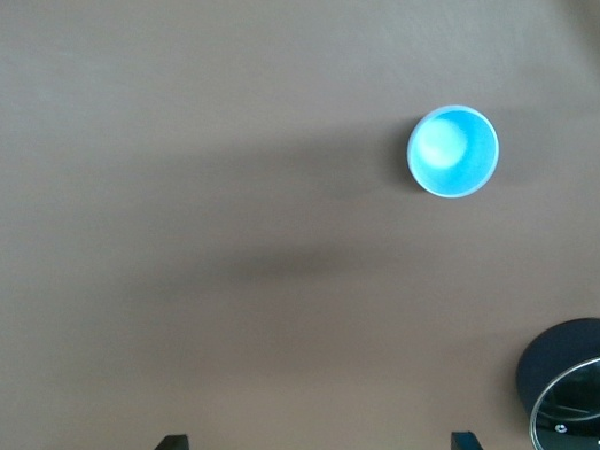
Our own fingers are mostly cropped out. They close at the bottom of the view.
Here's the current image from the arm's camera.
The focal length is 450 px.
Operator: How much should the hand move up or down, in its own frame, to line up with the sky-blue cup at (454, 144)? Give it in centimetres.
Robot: 15.9 centimetres up
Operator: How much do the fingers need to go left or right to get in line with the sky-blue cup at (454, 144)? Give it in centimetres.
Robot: 11.6 centimetres to the right
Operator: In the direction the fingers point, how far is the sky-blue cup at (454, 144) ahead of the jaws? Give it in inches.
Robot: ~11.7 inches
